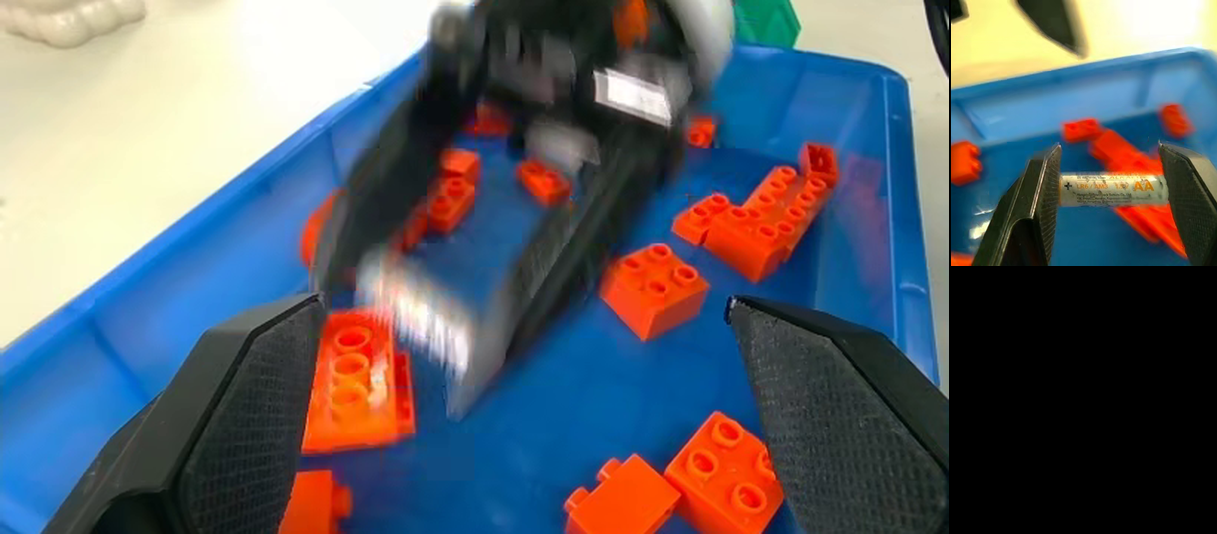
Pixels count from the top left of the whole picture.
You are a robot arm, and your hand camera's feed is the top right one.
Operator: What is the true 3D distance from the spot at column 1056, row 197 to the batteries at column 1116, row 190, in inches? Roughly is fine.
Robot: 1 in
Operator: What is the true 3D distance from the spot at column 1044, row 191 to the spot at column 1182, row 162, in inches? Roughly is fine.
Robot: 2 in
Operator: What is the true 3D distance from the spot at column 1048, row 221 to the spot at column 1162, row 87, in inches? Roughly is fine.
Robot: 7 in
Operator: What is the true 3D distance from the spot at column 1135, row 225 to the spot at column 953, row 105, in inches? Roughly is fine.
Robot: 6 in
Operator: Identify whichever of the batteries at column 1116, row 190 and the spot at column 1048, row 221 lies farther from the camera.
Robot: the batteries at column 1116, row 190
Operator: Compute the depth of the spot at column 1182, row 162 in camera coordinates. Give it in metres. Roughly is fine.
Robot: 0.08 m
